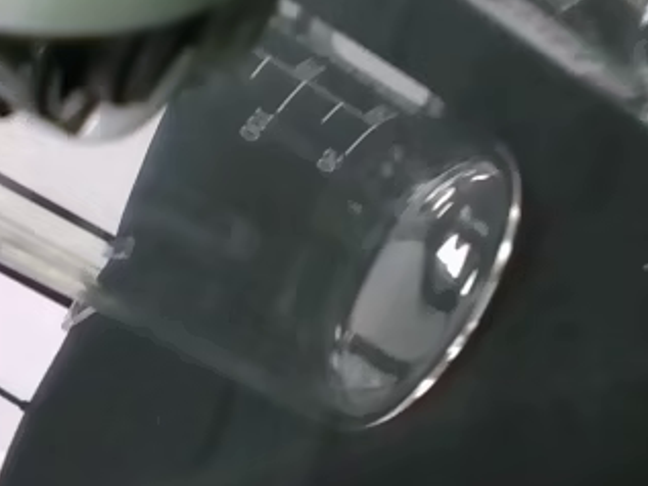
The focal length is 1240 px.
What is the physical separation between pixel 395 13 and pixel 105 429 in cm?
15.7

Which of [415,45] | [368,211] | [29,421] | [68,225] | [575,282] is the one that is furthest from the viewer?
[29,421]

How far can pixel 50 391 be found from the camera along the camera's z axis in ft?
1.617

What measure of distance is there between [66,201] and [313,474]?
0.069 meters

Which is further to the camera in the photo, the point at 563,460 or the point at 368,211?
the point at 368,211

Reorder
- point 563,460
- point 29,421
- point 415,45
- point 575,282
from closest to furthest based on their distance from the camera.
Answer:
point 563,460
point 575,282
point 415,45
point 29,421

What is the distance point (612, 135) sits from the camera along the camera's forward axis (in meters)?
0.201

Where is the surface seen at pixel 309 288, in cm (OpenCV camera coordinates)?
(-0.3, 0.9, 25.1)

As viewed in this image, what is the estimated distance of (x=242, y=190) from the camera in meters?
0.238

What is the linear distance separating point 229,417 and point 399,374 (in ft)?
0.268

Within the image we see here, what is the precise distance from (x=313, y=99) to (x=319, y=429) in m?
0.065

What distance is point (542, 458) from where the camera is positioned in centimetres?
17.2

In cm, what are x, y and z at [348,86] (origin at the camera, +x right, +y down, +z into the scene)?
(0.5, -2.9, 22.9)

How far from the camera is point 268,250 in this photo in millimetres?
244

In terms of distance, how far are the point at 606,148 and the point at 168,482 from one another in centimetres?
15.7

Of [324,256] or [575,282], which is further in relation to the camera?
[324,256]

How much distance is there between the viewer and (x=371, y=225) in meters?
0.253

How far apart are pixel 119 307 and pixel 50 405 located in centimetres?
27.2

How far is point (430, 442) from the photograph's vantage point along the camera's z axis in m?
0.202

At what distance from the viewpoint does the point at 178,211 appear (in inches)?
9.16

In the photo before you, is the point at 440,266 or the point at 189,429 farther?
the point at 189,429

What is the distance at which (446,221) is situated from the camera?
0.235 m

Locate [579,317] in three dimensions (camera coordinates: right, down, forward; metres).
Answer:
(0.038, 0.011, 0.182)
